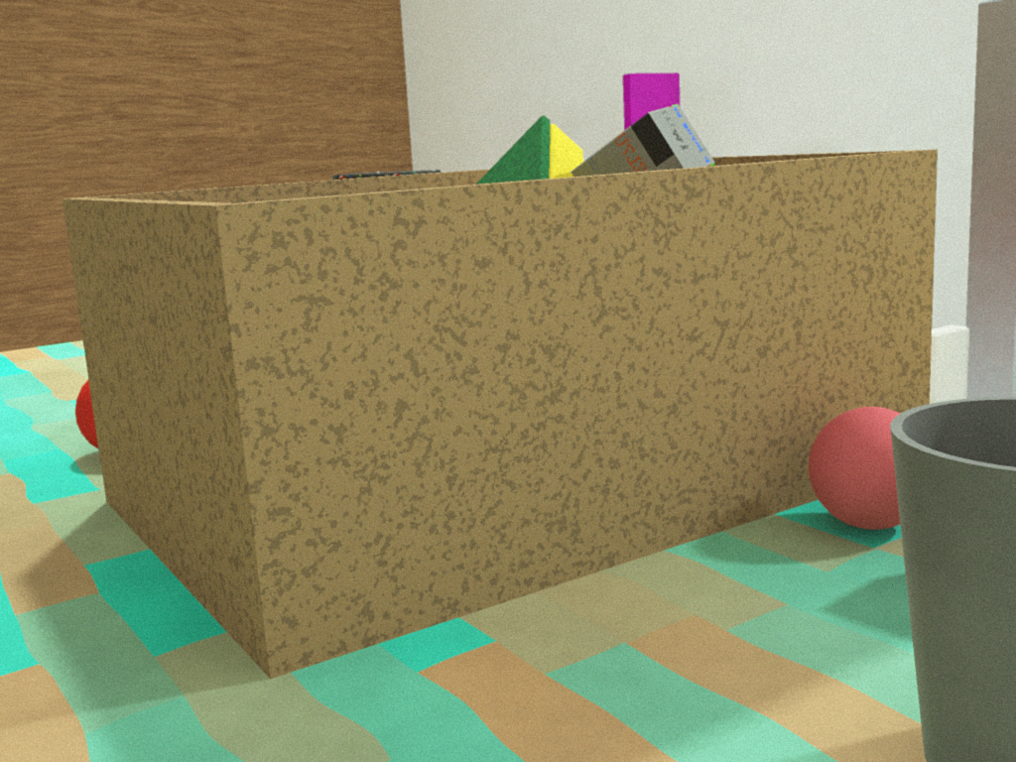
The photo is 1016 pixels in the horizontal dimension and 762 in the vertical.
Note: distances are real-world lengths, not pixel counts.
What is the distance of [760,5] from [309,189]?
11.322 feet

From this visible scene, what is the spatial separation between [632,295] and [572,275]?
0.108ft

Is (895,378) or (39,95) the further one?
(39,95)

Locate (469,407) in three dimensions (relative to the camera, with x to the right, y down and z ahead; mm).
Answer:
(-15, 10, 410)

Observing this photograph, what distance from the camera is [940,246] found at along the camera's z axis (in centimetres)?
350.1

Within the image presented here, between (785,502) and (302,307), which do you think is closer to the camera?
(302,307)

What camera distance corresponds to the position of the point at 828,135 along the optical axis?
3645mm

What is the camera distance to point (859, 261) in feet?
1.72

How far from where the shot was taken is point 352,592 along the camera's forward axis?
1.294ft

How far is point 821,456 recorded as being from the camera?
0.48m

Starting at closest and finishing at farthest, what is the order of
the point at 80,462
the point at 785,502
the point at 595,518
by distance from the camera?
the point at 595,518 → the point at 785,502 → the point at 80,462

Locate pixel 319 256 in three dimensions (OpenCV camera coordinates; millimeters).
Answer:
(-66, -44, 367)

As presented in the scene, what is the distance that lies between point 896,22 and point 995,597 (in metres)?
3.59

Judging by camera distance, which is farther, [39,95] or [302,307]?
[39,95]

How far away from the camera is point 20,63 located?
10.889ft

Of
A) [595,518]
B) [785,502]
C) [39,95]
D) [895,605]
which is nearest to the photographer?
[895,605]

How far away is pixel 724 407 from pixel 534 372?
0.11 metres

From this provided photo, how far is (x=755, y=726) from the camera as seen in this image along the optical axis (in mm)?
333

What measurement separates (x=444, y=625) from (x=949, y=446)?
0.20 metres

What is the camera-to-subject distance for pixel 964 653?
27.8 centimetres

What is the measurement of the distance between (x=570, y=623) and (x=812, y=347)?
19.6cm

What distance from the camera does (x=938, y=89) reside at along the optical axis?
3404mm

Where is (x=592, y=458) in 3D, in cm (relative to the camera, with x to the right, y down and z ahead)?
(3.6, 3.3, 44.8)
